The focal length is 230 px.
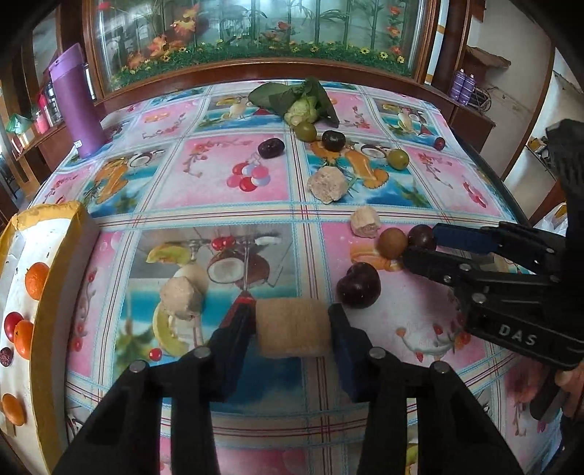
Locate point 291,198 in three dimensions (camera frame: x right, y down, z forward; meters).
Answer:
(0.002, -0.044, 0.181)

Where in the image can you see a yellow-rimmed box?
(73, 227)

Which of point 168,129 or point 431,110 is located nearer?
point 168,129

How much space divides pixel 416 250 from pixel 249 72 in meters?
1.127

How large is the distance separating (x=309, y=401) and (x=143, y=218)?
189mm

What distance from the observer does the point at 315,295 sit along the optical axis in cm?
13.6

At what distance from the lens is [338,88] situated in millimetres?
328

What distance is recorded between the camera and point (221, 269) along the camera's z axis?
0.143 m

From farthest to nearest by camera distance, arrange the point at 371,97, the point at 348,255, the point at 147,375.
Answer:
the point at 371,97 > the point at 348,255 > the point at 147,375

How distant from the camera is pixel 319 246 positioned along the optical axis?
0.156m

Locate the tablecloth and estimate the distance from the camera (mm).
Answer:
(219, 183), 191 mm

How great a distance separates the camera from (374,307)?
0.437ft

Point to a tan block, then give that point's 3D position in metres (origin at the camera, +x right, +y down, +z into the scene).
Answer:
[294,327], at (0.003, 0.033, 0.095)

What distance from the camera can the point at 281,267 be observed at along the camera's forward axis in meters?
0.146

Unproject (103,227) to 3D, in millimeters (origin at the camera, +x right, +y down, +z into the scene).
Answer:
(-175, -23, 159)

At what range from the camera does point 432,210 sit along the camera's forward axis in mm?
188

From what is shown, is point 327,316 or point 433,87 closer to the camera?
point 327,316

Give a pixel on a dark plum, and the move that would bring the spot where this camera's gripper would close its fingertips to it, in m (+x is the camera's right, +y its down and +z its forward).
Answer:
[358,285], offset (0.039, -0.016, -0.011)

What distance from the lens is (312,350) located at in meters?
0.091

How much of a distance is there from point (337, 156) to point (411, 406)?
0.236 meters

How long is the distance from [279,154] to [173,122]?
8.53 inches
